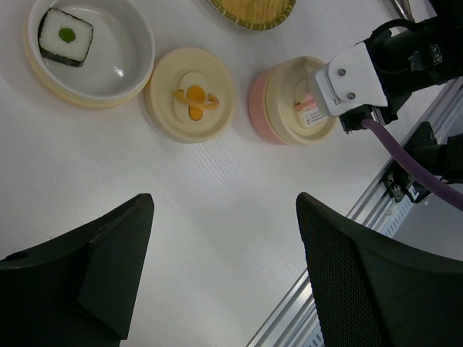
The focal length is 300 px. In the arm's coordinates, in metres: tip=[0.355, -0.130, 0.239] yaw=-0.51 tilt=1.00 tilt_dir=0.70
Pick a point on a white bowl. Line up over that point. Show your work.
White bowl: pixel (116, 71)
Where the gripper would land: (129, 185)
Error right in the picture ≈ -0.019 m
Error up in the picture ≈ 0.124 m
Picture right, in the arm's axes = (cos(yaw), sin(yaw)) = (cos(-0.51), sin(-0.51)) = (0.873, -0.488)
Picture up, in the arm's axes = (-sin(yaw), cos(yaw)) = (0.488, 0.873)
Move = error right × picture right + error up × picture up = -0.019 × (0.873, -0.488) + 0.124 × (0.488, 0.873) = (0.044, 0.118) m
New position = tip + move = (0.355, -0.130) + (0.044, 0.118) = (0.399, -0.012) m
Distance to move = √(0.044² + 0.118²) = 0.126 m
Lined up to begin with (within 0.02 m)? 0.126 ≥ 0.02, so no
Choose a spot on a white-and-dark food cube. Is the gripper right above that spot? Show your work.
White-and-dark food cube: pixel (64, 35)
Where the gripper would land: (129, 185)
Error right in the picture ≈ -0.071 m
Error up in the picture ≈ 0.143 m
Picture right, in the arm's axes = (cos(yaw), sin(yaw)) = (cos(-0.51), sin(-0.51)) = (0.873, -0.488)
Picture up, in the arm's axes = (-sin(yaw), cos(yaw)) = (0.488, 0.873)
Move = error right × picture right + error up × picture up = -0.071 × (0.873, -0.488) + 0.143 × (0.488, 0.873) = (0.008, 0.159) m
New position = tip + move = (0.355, -0.130) + (0.008, 0.159) = (0.363, 0.029) m
Distance to move = √(0.008² + 0.159²) = 0.159 m
Lined up (within 0.02 m)? 0.159 ≥ 0.02, so no
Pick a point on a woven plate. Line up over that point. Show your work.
Woven plate: pixel (256, 3)
Where the gripper would land: (129, 185)
Error right in the picture ≈ 0.166 m
Error up in the picture ≈ 0.250 m
Picture right, in the arm's axes = (cos(yaw), sin(yaw)) = (cos(-0.51), sin(-0.51)) = (0.873, -0.488)
Picture up, in the arm's axes = (-sin(yaw), cos(yaw)) = (0.488, 0.873)
Move = error right × picture right + error up × picture up = 0.166 × (0.873, -0.488) + 0.250 × (0.488, 0.873) = (0.267, 0.137) m
New position = tip + move = (0.355, -0.130) + (0.267, 0.137) = (0.622, 0.007) m
Distance to move = √(0.267² + 0.137²) = 0.300 m
Lined up to begin with (within 0.02 m)? 0.300 ≥ 0.02, so no
